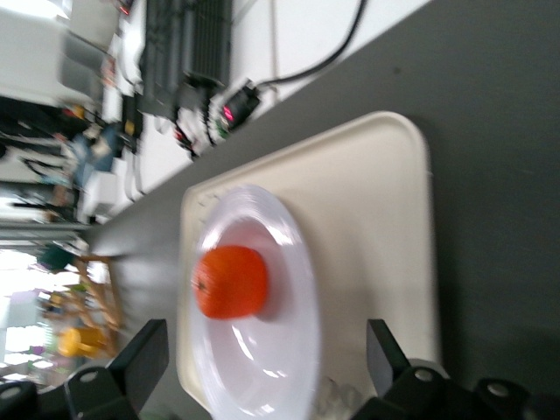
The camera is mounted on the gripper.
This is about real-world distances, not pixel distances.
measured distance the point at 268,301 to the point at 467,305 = 18.2 cm
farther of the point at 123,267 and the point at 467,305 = the point at 123,267
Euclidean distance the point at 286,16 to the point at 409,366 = 35.2 cm
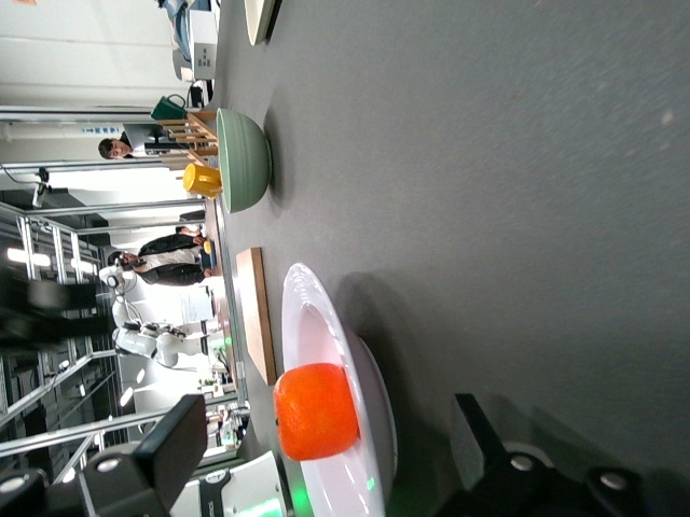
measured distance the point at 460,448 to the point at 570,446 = 3.4 cm
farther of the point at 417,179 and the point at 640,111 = the point at 417,179
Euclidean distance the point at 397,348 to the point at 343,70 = 17.8 cm
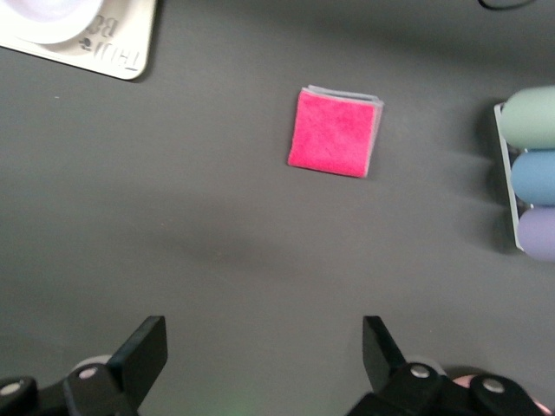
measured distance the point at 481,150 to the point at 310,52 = 29.5 cm
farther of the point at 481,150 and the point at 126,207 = the point at 126,207
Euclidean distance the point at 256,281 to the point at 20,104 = 50.7 cm
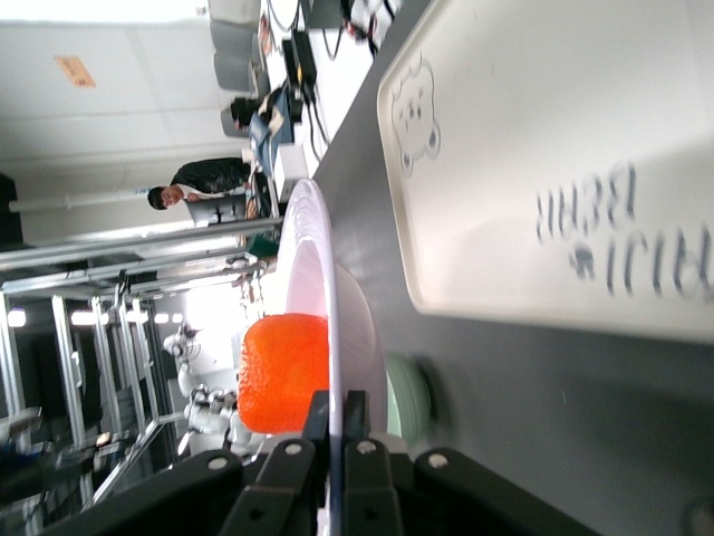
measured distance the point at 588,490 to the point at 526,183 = 21.6 cm
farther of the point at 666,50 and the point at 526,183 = the point at 526,183
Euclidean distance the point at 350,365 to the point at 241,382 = 8.1 cm
